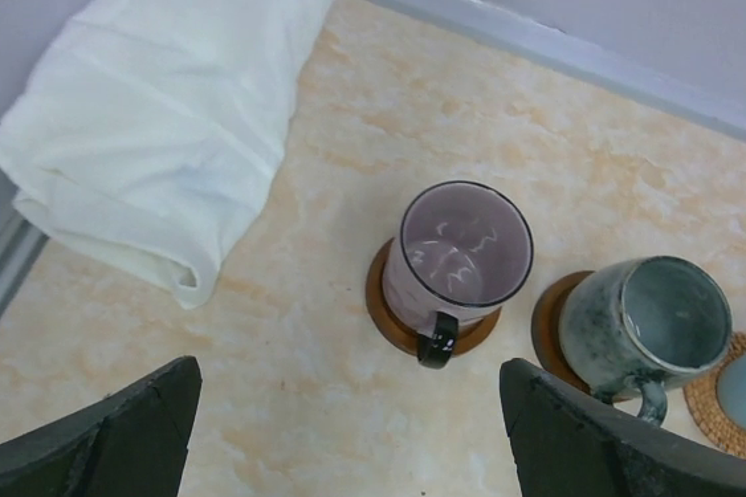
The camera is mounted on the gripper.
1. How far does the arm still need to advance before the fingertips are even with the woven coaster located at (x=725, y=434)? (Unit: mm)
105
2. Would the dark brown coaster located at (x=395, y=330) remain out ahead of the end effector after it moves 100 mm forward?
Yes
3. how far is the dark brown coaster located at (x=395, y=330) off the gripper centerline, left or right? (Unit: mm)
right 34
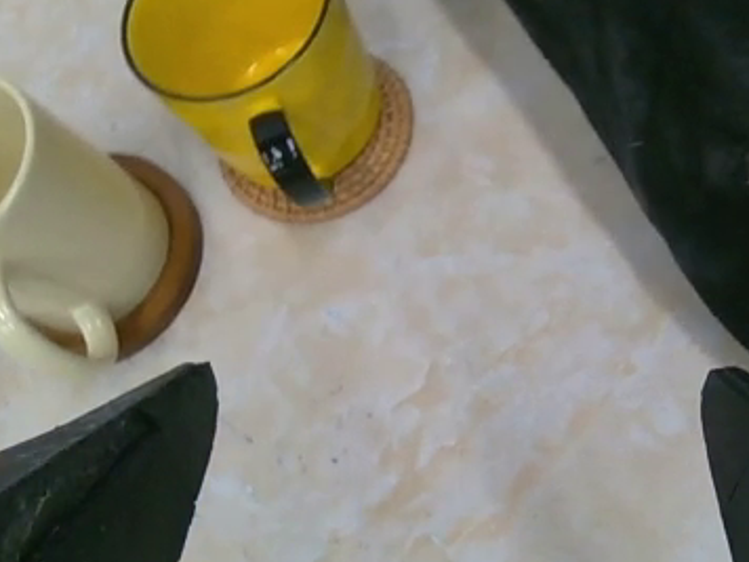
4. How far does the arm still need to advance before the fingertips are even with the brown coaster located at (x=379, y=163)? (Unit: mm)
210
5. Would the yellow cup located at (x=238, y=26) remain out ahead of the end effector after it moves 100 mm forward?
Yes
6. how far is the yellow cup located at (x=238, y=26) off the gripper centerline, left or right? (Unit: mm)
left 106
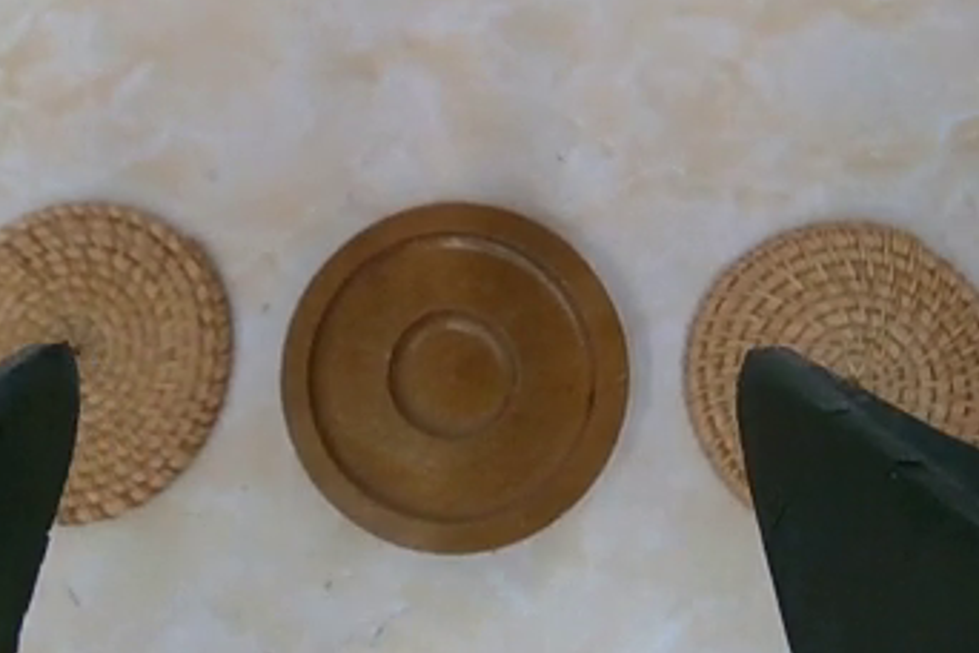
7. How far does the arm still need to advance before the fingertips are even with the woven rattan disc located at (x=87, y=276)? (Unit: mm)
148
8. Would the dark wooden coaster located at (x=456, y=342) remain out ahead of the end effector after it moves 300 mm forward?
No
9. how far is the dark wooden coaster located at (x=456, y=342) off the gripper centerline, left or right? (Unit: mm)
right 11
